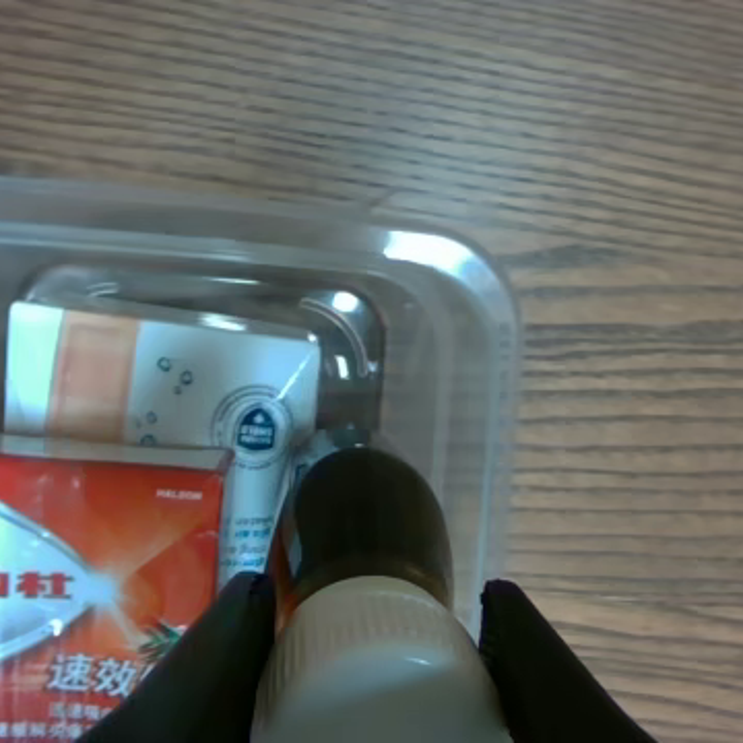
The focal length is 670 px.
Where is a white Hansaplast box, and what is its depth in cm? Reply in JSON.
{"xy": [131, 372], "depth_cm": 16.3}
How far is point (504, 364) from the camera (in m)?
0.221
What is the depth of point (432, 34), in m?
0.203
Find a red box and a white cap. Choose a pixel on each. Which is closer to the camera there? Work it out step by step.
Red box: pixel (48, 560), depth ≈ 14.3 cm
White cap: pixel (374, 677), depth ≈ 7.1 cm
Comparison: 7.1 < 14.3
Closer to the camera: white cap
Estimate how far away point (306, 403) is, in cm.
17.1
